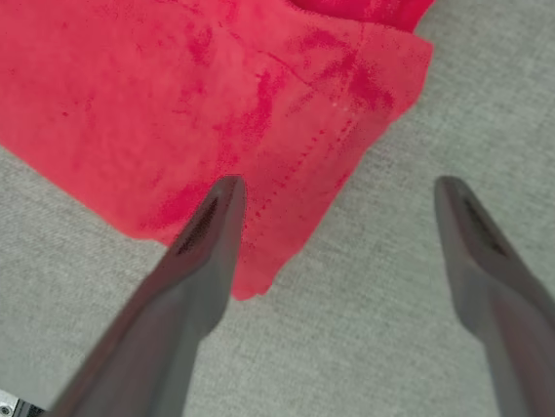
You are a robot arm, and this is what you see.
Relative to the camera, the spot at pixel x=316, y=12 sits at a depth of 114mm.
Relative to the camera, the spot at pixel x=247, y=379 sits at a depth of 171mm.
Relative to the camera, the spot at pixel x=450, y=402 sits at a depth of 161mm.
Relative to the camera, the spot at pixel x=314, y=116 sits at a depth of 121mm.
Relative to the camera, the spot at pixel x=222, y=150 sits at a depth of 132mm.
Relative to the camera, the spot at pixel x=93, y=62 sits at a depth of 129mm.
